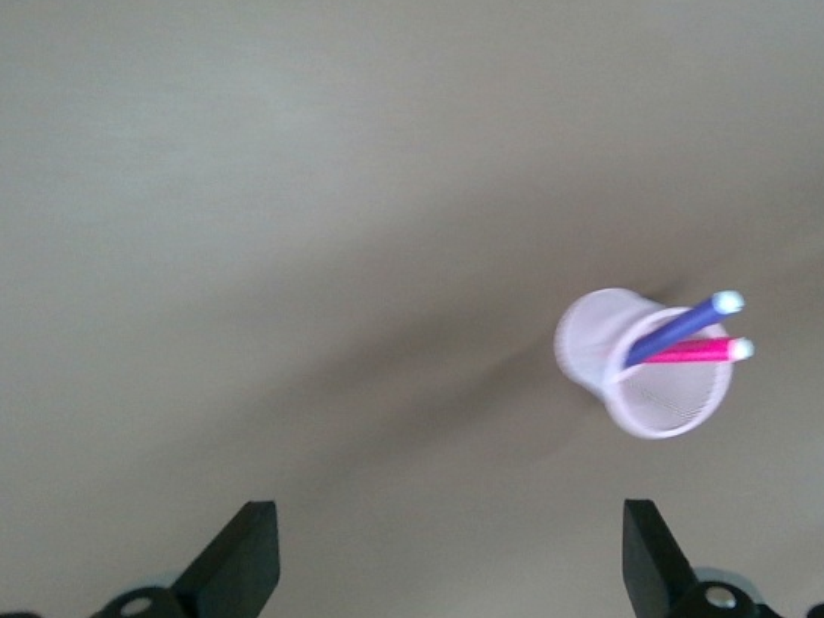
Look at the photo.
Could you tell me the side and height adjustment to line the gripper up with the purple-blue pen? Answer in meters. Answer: 0.158 m to the right; 0.036 m up
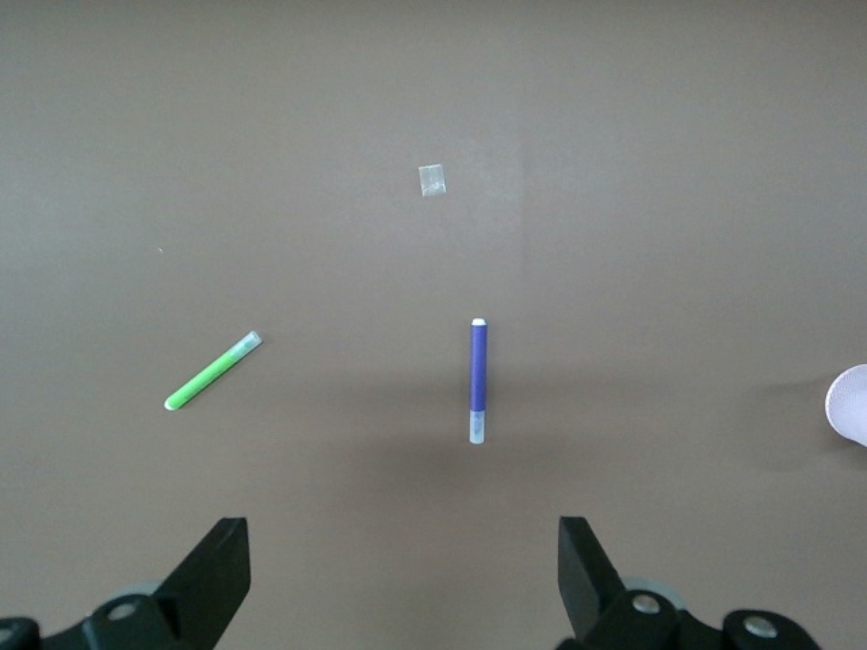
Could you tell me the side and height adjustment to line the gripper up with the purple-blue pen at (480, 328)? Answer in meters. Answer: 0.054 m to the right; 0.031 m up
